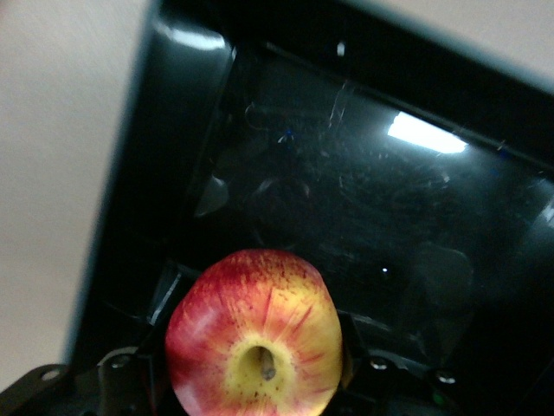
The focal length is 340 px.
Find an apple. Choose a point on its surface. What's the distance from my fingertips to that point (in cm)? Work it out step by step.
Where the fingertips would meet: pixel (258, 338), depth ≈ 16.4 cm
Apple: pixel (254, 337), depth ≈ 12.1 cm
Ahead = object depth - fingertip depth = 12.1 - 16.4 = -4.3 cm
Right of the fingertips ≈ 0.1 cm
Down from the fingertips ≈ -1.7 cm
Total distance = sqrt(ahead^2 + right^2 + down^2) = sqrt((-4.3)^2 + 0.1^2 + (-1.7)^2) = 4.6 cm
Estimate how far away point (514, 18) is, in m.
0.20
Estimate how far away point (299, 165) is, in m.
0.22
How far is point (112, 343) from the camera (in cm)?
19.8
